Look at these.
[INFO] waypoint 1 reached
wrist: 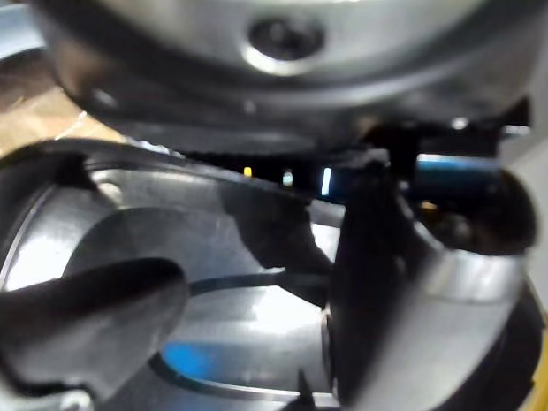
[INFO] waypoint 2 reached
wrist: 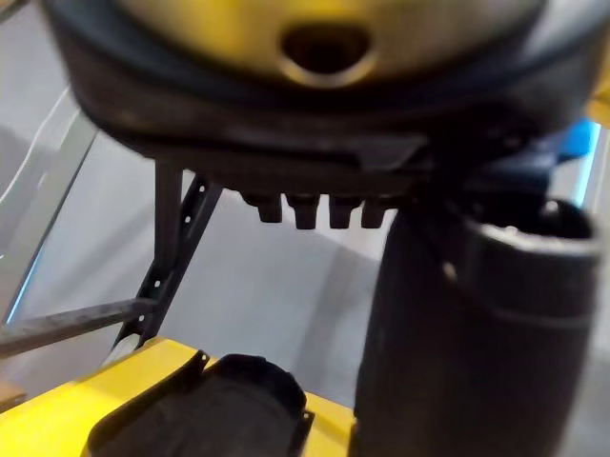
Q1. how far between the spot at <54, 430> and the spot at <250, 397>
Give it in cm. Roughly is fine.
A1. 18 cm

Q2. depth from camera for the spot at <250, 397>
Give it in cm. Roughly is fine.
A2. 34 cm

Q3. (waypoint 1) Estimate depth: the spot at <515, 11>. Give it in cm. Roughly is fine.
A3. 4 cm

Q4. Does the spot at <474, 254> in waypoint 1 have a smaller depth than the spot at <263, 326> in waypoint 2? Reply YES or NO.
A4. YES

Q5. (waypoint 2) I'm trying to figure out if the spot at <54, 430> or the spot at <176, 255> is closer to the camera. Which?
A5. the spot at <54, 430>

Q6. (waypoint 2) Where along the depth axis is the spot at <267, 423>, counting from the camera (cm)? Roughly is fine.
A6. 31 cm

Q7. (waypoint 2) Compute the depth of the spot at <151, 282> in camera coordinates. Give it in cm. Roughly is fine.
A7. 48 cm

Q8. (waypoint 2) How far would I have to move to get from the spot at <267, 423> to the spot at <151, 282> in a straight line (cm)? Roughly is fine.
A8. 31 cm

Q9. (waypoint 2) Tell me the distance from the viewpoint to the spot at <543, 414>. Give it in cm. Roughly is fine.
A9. 5 cm

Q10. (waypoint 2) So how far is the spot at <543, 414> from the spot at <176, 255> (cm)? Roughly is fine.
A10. 52 cm

